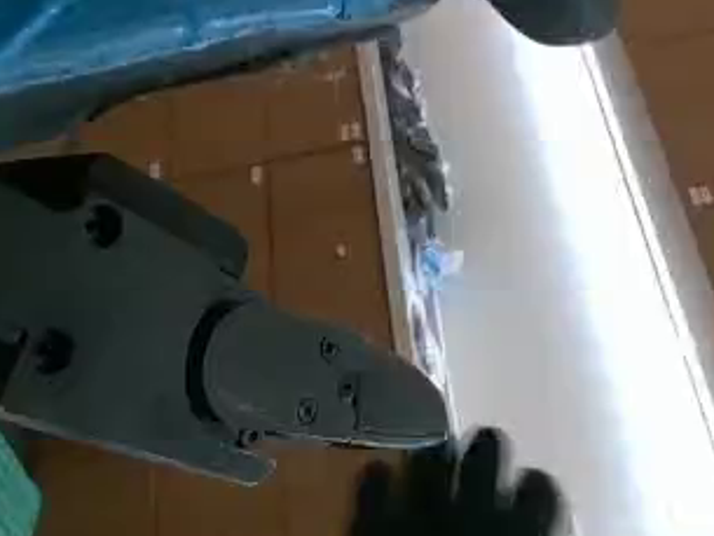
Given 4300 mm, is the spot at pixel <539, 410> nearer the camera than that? yes
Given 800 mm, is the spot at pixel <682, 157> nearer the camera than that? no
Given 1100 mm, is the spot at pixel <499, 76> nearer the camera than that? no
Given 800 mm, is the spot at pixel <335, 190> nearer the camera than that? no
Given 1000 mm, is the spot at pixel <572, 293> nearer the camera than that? no
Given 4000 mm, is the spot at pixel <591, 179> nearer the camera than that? yes
